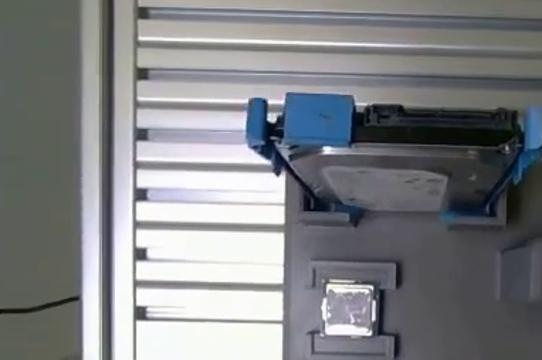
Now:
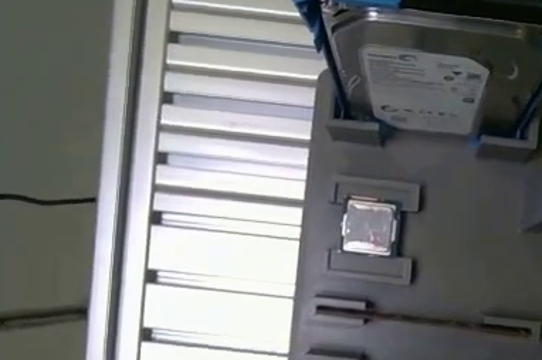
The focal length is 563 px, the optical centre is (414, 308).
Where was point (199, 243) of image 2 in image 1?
[184, 334]
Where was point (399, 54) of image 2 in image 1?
[358, 171]
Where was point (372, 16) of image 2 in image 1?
[326, 150]
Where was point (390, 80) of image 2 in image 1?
[354, 184]
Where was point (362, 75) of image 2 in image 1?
[325, 183]
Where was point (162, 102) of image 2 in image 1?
[136, 201]
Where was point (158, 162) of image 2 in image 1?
[137, 258]
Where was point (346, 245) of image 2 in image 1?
[328, 329]
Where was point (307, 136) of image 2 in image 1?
[281, 222]
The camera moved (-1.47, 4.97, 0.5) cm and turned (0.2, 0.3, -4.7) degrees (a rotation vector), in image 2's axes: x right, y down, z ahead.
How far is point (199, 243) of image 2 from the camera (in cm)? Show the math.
Same point in image 1: (184, 334)
Lens distortion: small
With the camera's turn undone = (184, 334) rotated by (-0.2, -0.3, 4.7) degrees = (179, 317)
Shift in y = 317 - 243 = 74 px
Pixels from centre = 317 - 308 = 9 px
Depth = (focal length * move down - pixels from centre * move ahead) / shift = (563 * 4.97 - 9 * 0.5) / 74 = (2798.11 - 4.5) / 74 = 2793.61 / 74 = 37.8 cm
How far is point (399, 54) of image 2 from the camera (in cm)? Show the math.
Same point in image 1: (358, 171)
Lens distortion: small
With the camera's turn undone = (358, 171) rotated by (-0.2, -0.3, 4.7) degrees = (366, 169)
Shift in y = 169 - 54 = 115 px
Pixels from centre = 169 - 308 = -139 px
Depth = (focal length * move down - pixels from centre * move ahead) / shift = (563 * 4.97 - (-139) * 0.5) / 115 = (2798.11 - (-69.5)) / 115 = 2867.61 / 115 = 24.9 cm
